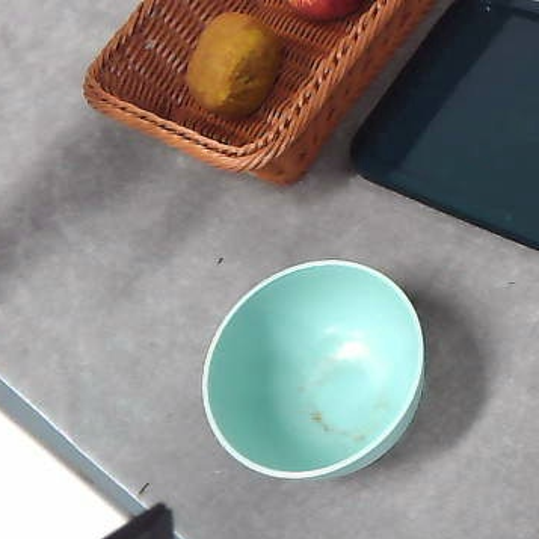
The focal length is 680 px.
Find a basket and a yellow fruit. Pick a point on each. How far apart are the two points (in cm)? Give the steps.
Basket: pixel (136, 86), depth ≈ 50.6 cm
Yellow fruit: pixel (236, 59), depth ≈ 45.4 cm
Offset in the image plane ≈ 8.3 cm
Depth offset = 50.6 − 45.4 = 5.2 cm
Distance = √(offset in the image plane² + depth offset²) = √(8.3² + 5.2²) = 9.8 cm
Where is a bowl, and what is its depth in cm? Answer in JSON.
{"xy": [313, 363], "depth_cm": 41.0}
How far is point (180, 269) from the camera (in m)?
0.471
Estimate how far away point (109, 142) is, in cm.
54.6
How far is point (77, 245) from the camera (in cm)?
51.1
